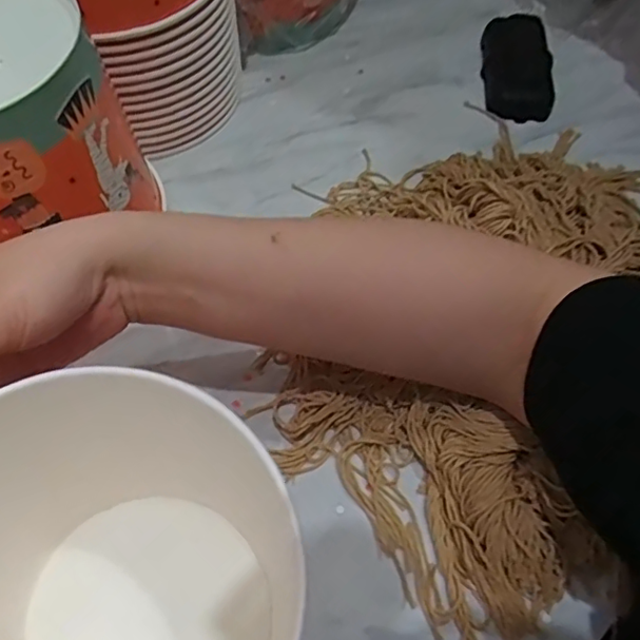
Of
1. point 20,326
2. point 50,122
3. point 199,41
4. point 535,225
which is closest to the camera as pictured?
point 20,326

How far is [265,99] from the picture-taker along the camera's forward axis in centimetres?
53.0

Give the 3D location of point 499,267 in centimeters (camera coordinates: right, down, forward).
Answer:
(8.9, -2.6, 32.3)

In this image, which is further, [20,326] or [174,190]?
[174,190]

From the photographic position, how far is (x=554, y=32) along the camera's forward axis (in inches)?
22.35

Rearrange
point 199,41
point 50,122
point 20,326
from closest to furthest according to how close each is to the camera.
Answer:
point 20,326, point 50,122, point 199,41

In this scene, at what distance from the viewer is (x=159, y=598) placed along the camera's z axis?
12.37 inches

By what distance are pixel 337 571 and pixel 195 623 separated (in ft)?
0.27

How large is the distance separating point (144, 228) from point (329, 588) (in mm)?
214

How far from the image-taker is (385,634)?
32.0 centimetres

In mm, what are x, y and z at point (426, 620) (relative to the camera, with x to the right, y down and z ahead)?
(57, 160, 324)

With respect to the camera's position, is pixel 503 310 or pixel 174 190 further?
pixel 174 190

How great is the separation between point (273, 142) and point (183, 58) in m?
0.09

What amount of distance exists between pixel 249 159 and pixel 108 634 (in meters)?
0.35

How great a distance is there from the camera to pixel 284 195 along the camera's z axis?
0.48 m

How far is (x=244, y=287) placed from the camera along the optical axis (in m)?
0.31

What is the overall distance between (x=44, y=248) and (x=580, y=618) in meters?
0.33

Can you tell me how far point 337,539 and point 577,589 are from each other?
0.430 ft

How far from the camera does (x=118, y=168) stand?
0.36 meters

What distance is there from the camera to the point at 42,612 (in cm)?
30.4

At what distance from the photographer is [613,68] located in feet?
1.83

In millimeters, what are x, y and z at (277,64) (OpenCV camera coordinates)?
(-38, -221, 561)

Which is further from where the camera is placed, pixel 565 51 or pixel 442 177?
pixel 565 51
